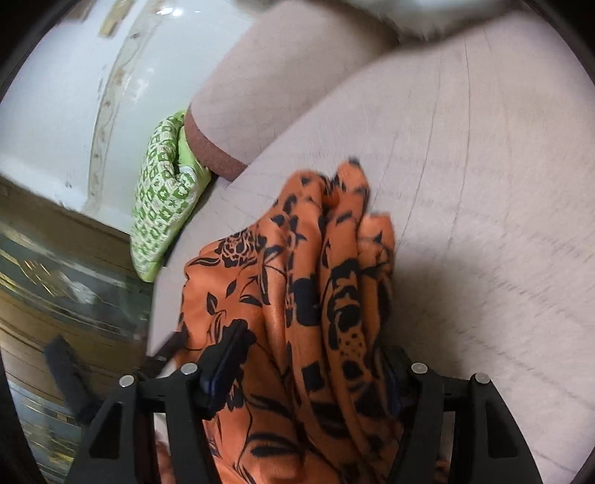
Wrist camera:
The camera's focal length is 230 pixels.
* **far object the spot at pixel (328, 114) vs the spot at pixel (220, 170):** the spot at pixel (220, 170)
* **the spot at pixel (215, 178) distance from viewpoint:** 23.0 inches
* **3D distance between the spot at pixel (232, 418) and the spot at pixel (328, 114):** 14.5 inches
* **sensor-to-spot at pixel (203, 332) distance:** 8.2 inches
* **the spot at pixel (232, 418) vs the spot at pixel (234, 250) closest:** the spot at pixel (232, 418)
